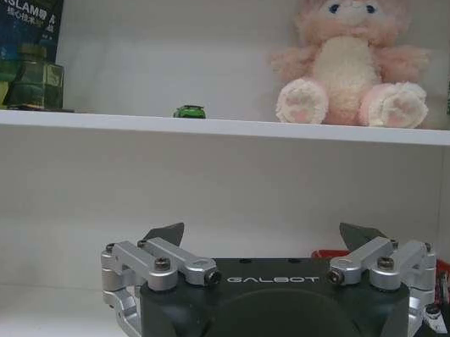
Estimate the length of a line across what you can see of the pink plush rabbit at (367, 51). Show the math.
Physical size ~ 21.1 cm
Edge pixels: (288, 49), (427, 54)
Size in pixels = sqrt((427 - 288)**2 + (54 - 49)**2) = 139 px
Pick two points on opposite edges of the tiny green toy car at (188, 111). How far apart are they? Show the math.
Physical size ~ 4.1 cm
Edge pixels: (175, 111), (203, 111)
Size in pixels = 203 - 175 = 28 px
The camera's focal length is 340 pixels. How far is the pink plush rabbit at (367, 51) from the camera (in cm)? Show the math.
Distance from the camera = focal length * physical size / size in pixels = 340 * 21.1 / 139 = 51.6 cm
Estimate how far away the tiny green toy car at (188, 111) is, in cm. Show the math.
Distance from the camera = focal length * physical size / size in pixels = 340 * 4.1 / 28 = 49.8 cm
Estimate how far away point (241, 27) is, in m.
0.644
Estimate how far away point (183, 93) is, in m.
0.654
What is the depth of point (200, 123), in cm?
41.4
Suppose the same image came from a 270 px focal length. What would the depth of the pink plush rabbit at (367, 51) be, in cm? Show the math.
Distance from the camera = focal length * physical size / size in pixels = 270 * 21.1 / 139 = 41.0 cm
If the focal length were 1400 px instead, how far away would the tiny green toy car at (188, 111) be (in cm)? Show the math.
Distance from the camera = focal length * physical size / size in pixels = 1400 * 4.1 / 28 = 205.0 cm
